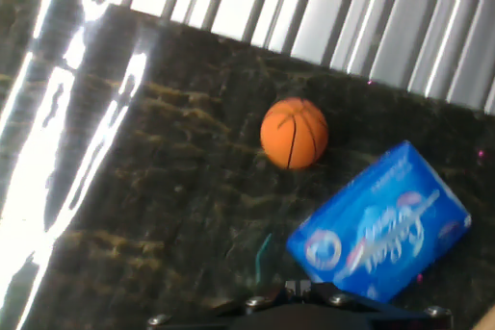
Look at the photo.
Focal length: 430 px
Printing this photo line by line beginning at the top, would the basketball start printing earlier than the blue packet near (390, 224)?
[A] no [B] yes
Answer:
B
Would pushing the blue packet near (390, 224) to the left, as seen from the camera, move it toward the basketball?
[A] yes [B] no
Answer:
A
Reading the image from its top edge downward, does the blue packet near (390, 224) come before the basketball?
[A] no [B] yes
Answer:
A
Which direction, right or left, would the blue packet near (390, 224) need to go to end up on the other side of the basketball as seen by the camera?
[A] right [B] left
Answer:
B
